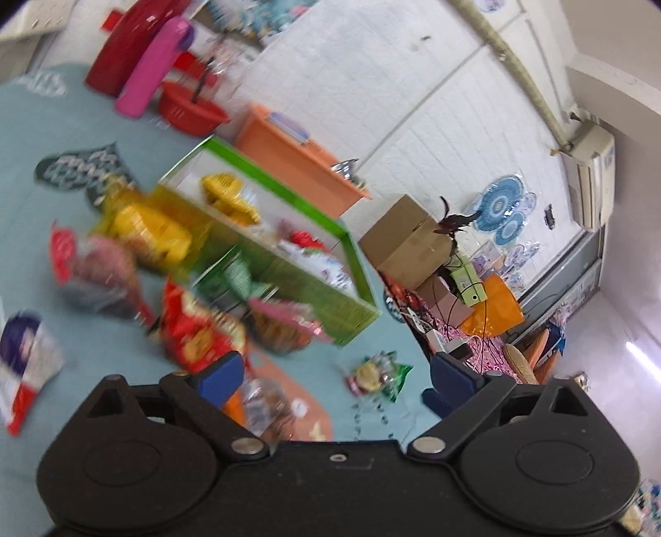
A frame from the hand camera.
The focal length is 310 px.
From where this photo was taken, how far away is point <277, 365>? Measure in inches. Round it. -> 11 in.
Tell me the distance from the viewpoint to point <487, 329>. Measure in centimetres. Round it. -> 135 cm.
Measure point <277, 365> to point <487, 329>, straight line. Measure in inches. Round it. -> 52 in.
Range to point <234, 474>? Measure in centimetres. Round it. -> 5 cm.
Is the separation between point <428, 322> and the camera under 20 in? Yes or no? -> No.
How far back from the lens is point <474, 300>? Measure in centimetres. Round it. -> 112 cm.
